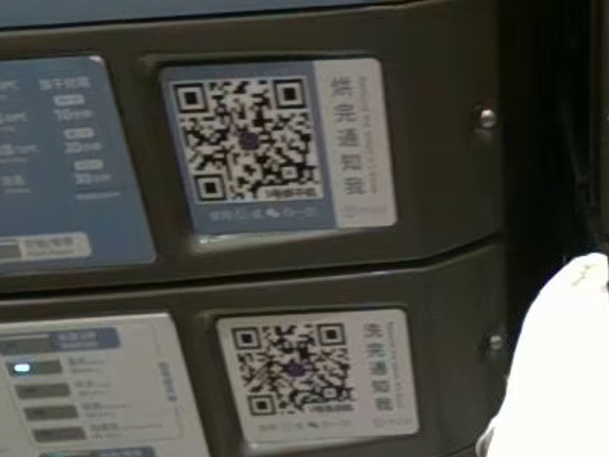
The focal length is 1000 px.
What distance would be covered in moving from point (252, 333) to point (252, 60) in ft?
0.48

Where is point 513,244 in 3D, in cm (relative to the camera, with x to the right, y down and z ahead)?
(11.2, 0.8, 54.1)

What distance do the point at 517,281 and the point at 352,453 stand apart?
0.14 meters

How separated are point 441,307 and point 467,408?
0.07 m

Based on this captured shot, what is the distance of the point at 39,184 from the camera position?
1.685 ft

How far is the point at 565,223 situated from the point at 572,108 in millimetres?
67

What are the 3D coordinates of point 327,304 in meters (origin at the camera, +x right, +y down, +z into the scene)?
(0.012, 0.039, 0.534)

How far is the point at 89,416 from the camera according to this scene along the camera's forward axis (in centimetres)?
57.7

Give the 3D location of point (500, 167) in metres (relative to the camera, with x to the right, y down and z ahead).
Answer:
(0.100, -0.032, 0.517)

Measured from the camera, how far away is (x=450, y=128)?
49.1cm

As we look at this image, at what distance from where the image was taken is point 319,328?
54.2cm

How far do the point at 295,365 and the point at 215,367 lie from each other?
0.138 ft

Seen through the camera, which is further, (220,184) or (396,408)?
(396,408)

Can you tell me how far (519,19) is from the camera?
1.623 feet

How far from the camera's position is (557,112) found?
533 mm

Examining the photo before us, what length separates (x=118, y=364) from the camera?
22.03 inches

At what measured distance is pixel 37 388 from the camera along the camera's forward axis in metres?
0.57

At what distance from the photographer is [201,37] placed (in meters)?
0.47

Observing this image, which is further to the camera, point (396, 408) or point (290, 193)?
point (396, 408)

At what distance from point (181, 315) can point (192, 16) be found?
155 mm
